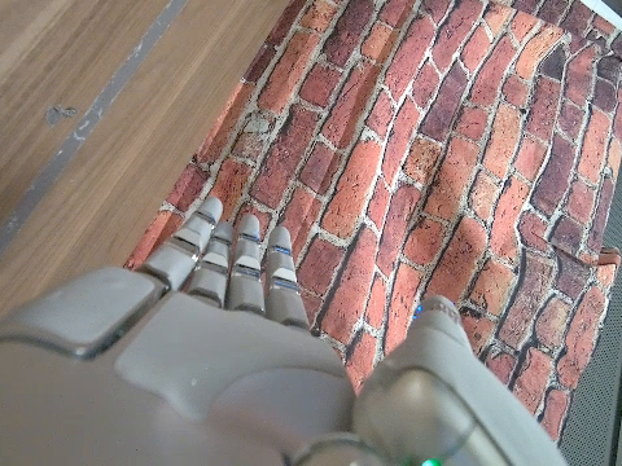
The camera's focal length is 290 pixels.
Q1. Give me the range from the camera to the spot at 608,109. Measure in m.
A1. 0.794 m.

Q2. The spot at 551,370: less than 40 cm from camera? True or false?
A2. False.

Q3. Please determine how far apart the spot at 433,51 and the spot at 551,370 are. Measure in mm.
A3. 632 mm.

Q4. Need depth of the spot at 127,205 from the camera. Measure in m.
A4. 0.345 m.

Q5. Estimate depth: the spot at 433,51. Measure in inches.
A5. 26.1 in.

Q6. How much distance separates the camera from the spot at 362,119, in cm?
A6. 56.0 cm.

